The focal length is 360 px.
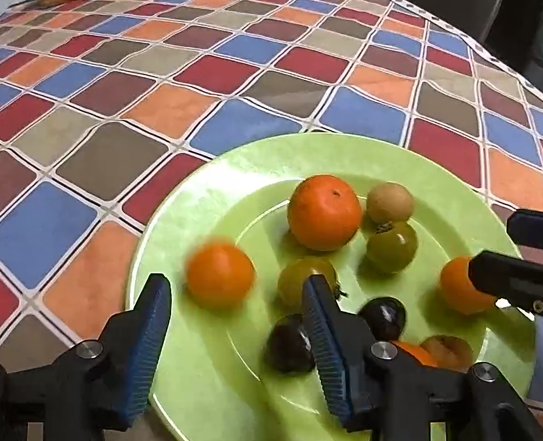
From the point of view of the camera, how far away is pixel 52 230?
0.20 meters

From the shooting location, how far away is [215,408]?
0.13 metres

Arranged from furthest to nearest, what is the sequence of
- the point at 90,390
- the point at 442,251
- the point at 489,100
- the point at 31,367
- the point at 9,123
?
the point at 489,100 → the point at 9,123 → the point at 442,251 → the point at 31,367 → the point at 90,390

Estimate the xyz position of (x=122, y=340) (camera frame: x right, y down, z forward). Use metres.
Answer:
(-0.039, 0.033, 0.085)

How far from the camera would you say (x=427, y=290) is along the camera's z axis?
18.2 centimetres

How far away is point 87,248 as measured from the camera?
0.19 meters

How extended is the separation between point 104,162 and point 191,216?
10.0 cm

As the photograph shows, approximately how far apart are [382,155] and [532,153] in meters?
0.20

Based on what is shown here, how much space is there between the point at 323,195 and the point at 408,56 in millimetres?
325

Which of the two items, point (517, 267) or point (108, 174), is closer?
point (517, 267)

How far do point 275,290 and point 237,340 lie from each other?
33 mm

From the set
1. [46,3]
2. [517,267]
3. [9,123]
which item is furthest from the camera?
[46,3]

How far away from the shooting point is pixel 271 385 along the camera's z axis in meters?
0.15

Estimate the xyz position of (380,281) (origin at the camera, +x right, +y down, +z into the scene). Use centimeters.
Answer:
(5.9, 3.3, 18.5)

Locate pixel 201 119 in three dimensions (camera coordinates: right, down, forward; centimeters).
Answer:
(-5.6, -8.1, 27.5)

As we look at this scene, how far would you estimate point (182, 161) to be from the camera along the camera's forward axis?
242 mm

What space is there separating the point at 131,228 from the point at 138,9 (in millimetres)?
462

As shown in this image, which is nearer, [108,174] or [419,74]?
[108,174]

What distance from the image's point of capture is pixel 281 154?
0.23 metres

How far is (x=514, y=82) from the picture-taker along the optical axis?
0.39 m

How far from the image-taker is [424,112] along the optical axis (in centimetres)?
30.8

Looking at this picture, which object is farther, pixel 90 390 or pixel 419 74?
pixel 419 74

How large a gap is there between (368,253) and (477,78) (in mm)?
355
